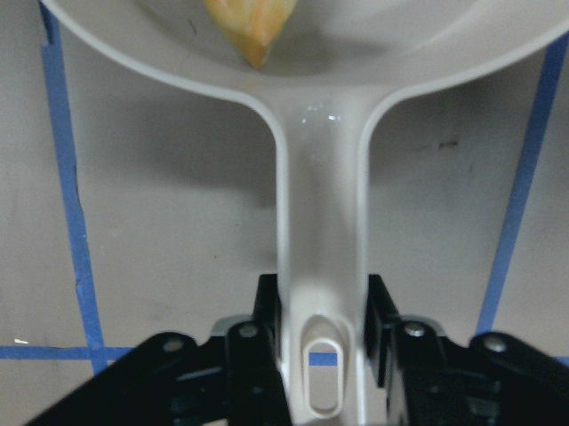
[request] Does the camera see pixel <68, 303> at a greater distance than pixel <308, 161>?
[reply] yes
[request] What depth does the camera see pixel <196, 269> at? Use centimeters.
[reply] It's 22.8 cm away.
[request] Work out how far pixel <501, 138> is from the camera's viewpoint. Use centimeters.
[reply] 21.2 cm from the camera.
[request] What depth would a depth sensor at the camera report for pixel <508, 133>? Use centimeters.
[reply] Pixel <508, 133> sits about 21.2 cm away.
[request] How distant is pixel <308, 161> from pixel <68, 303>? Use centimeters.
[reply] Straight line: 16.9 cm.
